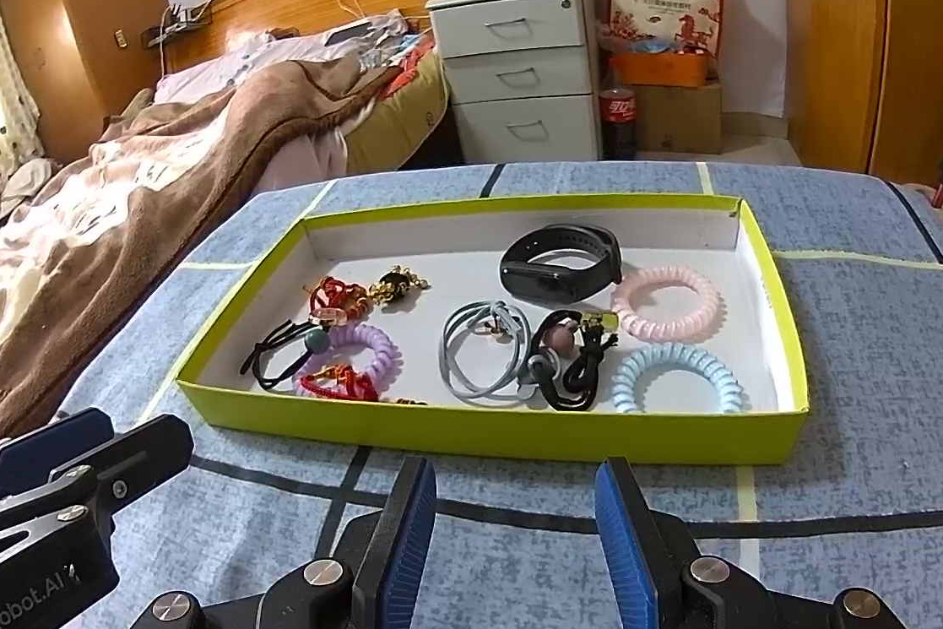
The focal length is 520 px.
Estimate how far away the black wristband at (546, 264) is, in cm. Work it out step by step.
Actual size ≈ 6.0 cm
Edges: (501, 264), (620, 264)
Size in the image = 620 - 501 = 119 px
Distance from the camera = focal length × actual size / size in the image = 520 × 6.0 / 119 = 26.2 cm
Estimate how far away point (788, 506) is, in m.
0.162
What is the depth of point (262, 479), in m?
0.206
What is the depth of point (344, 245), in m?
0.325
